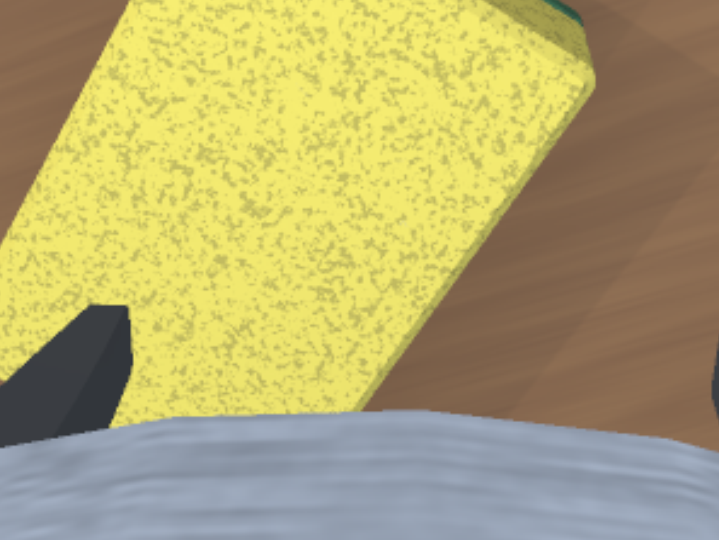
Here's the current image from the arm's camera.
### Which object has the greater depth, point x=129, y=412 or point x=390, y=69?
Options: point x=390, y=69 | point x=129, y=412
point x=129, y=412

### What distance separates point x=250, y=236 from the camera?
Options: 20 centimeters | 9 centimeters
20 centimeters

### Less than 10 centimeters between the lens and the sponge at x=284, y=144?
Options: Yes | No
No

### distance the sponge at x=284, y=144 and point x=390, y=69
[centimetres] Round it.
2 centimeters

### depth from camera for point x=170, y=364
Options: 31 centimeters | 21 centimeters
21 centimeters

